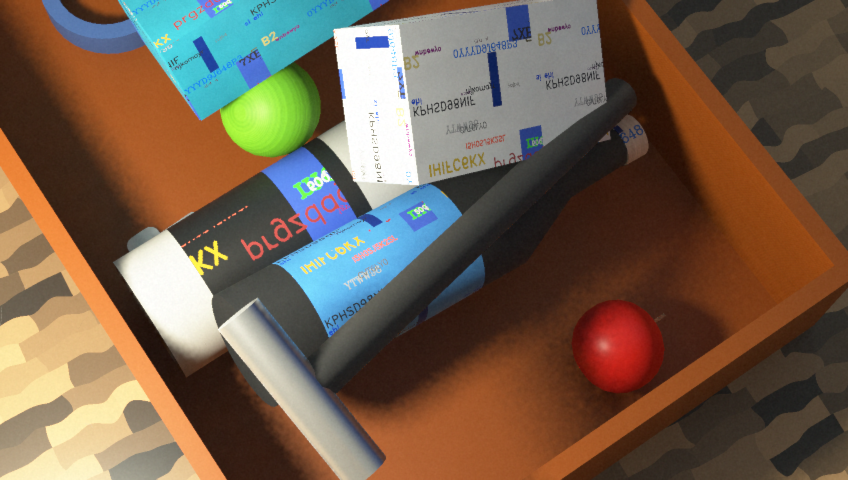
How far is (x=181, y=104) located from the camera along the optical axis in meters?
1.108

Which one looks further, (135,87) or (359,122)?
(135,87)

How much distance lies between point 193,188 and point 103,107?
90mm

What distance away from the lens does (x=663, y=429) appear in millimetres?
1040

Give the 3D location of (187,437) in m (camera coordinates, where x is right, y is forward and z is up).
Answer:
(-0.138, 0.912, -0.115)

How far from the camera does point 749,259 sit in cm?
106.6

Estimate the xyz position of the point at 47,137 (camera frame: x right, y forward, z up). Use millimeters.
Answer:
(-264, 1098, 72)

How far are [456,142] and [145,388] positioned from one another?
0.765ft

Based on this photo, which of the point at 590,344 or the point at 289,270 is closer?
the point at 289,270

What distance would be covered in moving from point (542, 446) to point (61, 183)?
0.377m

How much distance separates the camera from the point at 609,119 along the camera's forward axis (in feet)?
3.256

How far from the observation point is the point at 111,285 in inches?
41.88

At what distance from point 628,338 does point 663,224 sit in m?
0.122

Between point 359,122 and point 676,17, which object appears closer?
point 359,122

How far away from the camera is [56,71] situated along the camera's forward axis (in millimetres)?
1115

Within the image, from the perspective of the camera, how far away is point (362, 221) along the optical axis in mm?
954

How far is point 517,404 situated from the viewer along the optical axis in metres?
1.041
